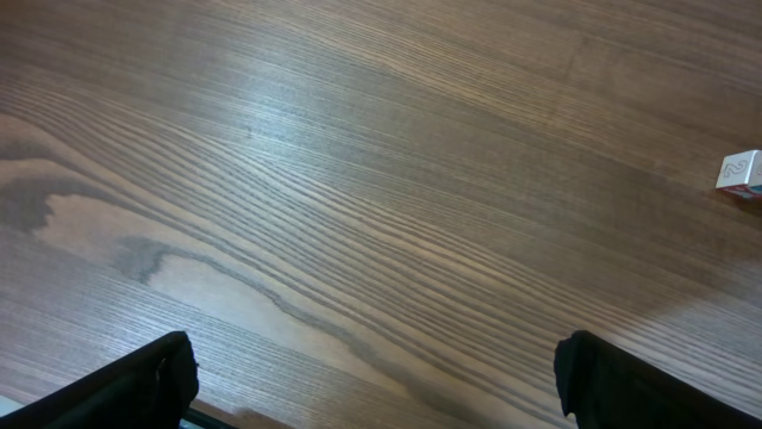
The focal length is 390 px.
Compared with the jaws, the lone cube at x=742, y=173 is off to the right.
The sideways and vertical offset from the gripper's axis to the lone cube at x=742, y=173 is 0.298 m to the right and 0.036 m down.
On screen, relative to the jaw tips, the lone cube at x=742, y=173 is higher.
